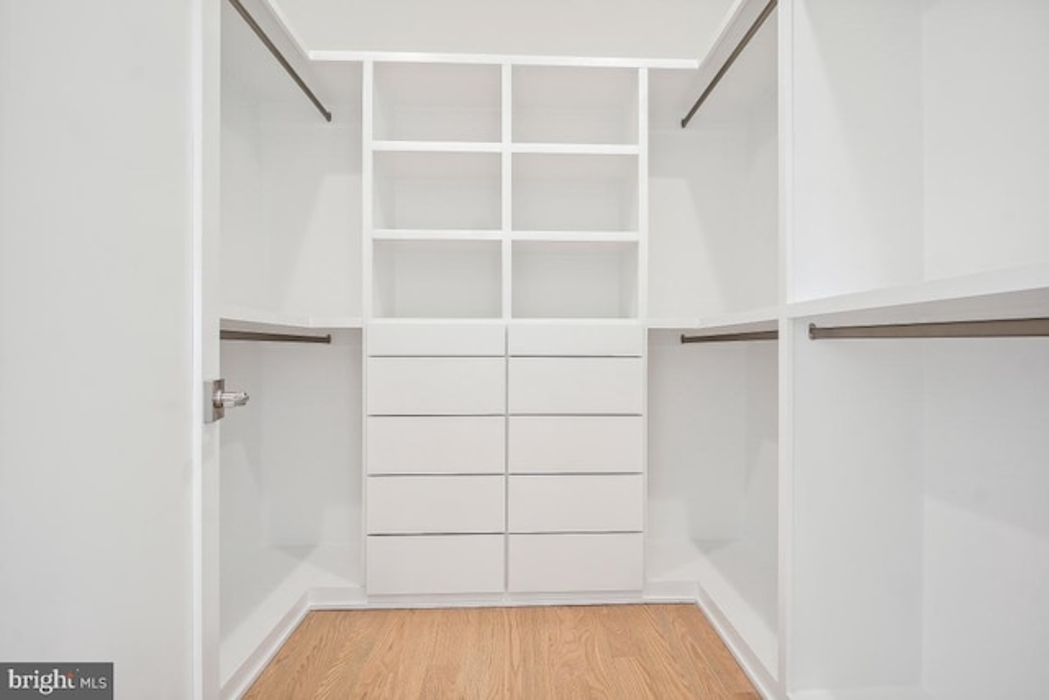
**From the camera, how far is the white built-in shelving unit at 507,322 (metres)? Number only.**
2.684

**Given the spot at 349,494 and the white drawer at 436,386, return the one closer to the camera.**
white drawer at 436,386

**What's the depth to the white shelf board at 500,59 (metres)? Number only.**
2.707

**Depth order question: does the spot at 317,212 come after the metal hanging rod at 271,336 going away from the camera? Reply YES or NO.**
YES

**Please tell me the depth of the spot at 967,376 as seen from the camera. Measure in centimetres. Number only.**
192.2

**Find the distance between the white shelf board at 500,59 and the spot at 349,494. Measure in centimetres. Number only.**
202.2

